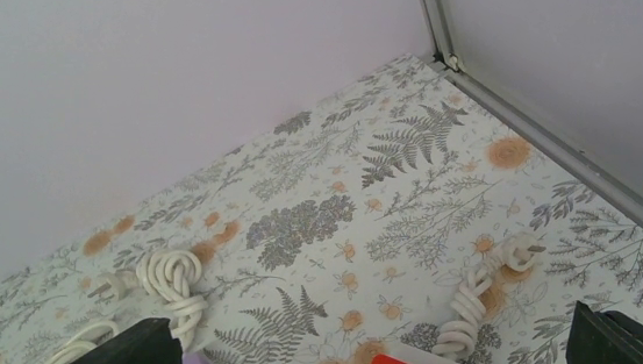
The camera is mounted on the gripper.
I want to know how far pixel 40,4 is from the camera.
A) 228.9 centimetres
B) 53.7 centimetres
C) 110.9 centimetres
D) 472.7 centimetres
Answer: B
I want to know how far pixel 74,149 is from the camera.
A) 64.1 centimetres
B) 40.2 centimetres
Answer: A
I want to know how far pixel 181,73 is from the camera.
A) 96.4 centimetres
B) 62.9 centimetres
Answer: B
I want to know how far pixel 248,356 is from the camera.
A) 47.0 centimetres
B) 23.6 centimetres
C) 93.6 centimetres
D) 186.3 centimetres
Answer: A
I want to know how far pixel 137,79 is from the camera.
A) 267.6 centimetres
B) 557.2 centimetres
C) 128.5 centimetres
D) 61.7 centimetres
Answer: D
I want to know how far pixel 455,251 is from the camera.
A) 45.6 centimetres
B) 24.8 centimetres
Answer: A
